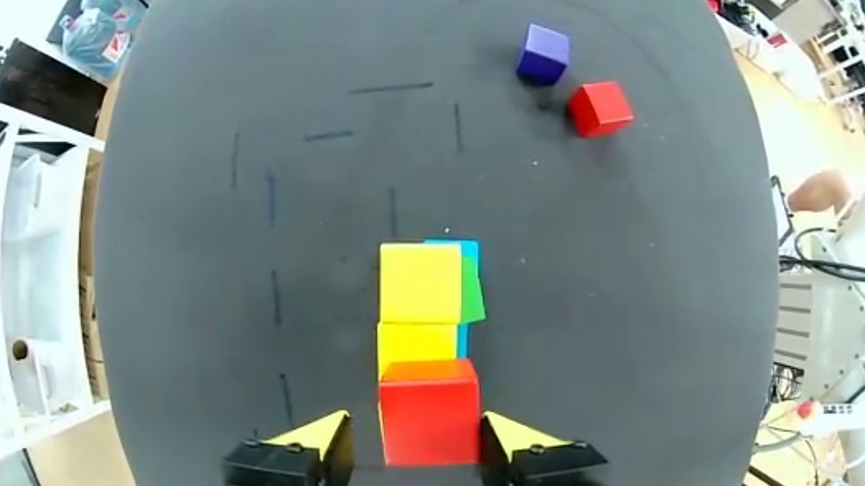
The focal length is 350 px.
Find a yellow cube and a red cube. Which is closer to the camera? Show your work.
Yellow cube: at (419, 271), depth ≈ 13.1 cm
Red cube: at (429, 397), depth ≈ 9.9 cm
Depths: 9.9 < 13.1
Closer: red cube
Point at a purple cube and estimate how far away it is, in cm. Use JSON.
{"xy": [547, 48], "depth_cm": 18.0}
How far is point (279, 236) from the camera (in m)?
0.222
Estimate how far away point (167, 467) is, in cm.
23.2
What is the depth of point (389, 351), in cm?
13.2
